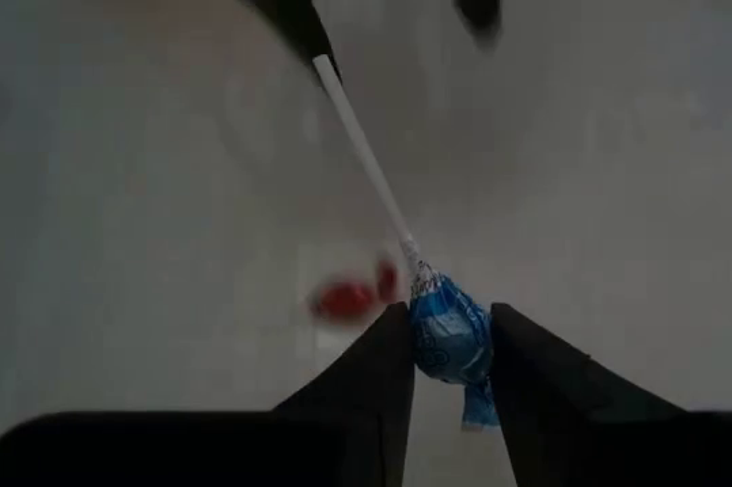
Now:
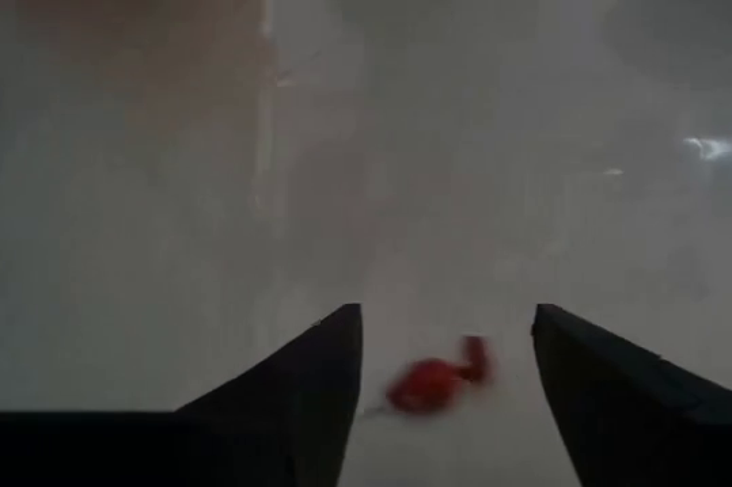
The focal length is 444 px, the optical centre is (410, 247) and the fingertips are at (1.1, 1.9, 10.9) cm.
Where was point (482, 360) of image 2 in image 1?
[392, 285]
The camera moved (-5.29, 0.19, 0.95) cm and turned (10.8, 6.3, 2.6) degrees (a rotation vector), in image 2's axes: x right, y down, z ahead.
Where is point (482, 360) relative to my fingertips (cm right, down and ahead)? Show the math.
In image 1: (392, 285)
Lens distortion: small
With the camera's turn undone = (392, 285) rotated by (-10.8, -6.3, -2.6) degrees = (345, 375)
Disparity in x = 345 - 482 = -137 px
Pixels from centre = 345 - 410 = -65 px
Depth = (focal length · move right - pixels from centre · move ahead) / disparity = (444 · (-5.29) - (-65) · 0.95) / (-137) = (-2348.76 - (-61.75)) / (-137) = -2287.01 / (-137) = 16.7 cm
Right of the camera = (x - centre x) · depth / focal length = (482 - 410) · 16.7 / 444 = 2.7 cm
Down from the camera = (y - centre y) · depth / focal length = (360 - 247) · 16.7 / 444 = 4.3 cm
From the fingertips = (right, down, depth) - fingertips = (2.7, 4.3, 16.7) - (1.1, 1.9, 10.9) = (1.6, 2.4, 5.8) cm
Would closing now pinch that exact spot? no
